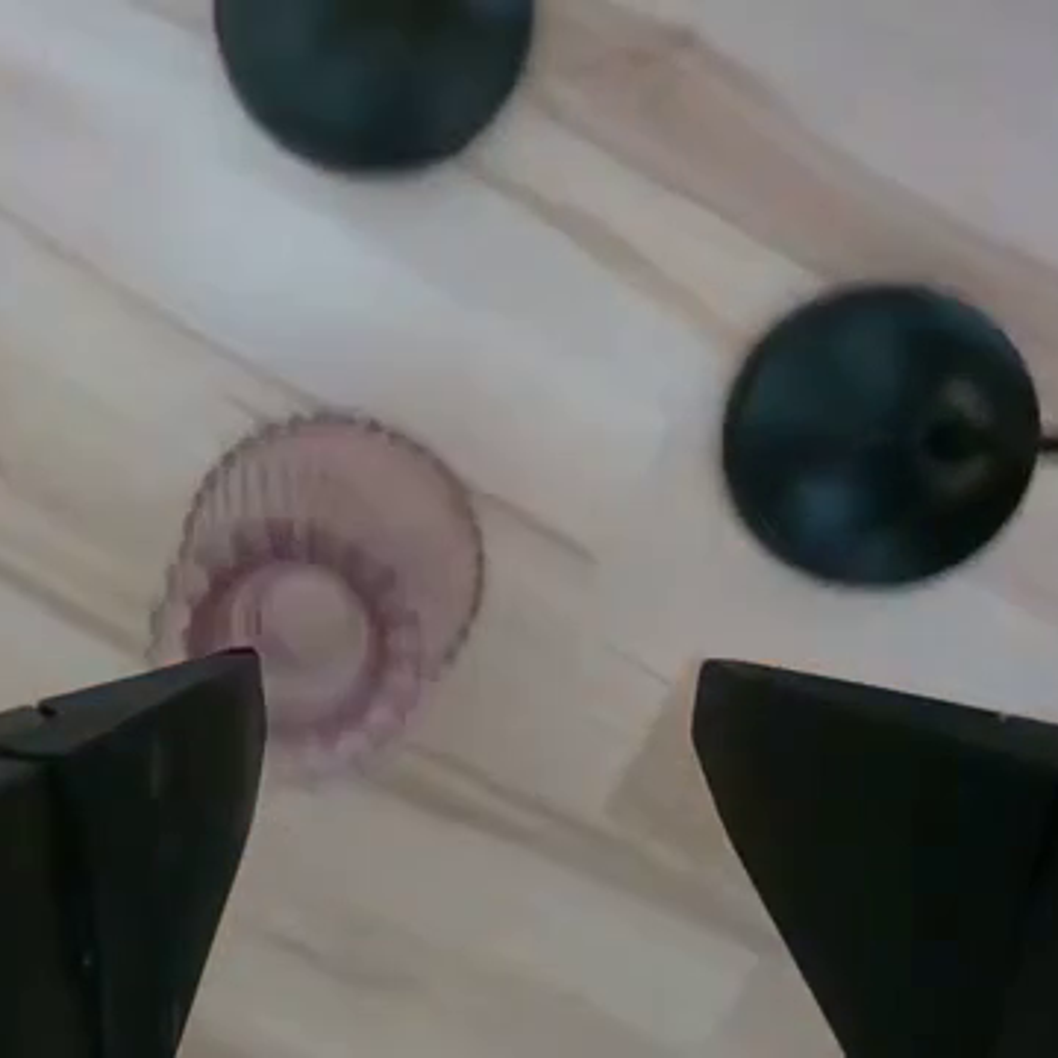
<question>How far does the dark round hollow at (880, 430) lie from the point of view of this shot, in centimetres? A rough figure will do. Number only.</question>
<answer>20</answer>
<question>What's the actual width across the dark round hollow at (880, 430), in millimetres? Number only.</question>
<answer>65</answer>
